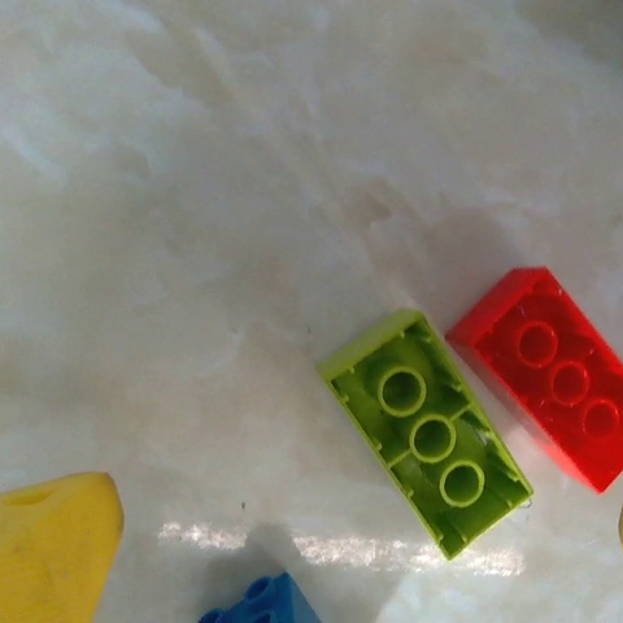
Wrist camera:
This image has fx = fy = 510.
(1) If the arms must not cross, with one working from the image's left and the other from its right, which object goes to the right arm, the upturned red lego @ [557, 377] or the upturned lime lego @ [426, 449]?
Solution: The upturned red lego.
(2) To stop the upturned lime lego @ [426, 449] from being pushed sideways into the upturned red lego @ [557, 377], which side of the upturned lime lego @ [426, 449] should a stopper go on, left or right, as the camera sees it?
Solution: Right.
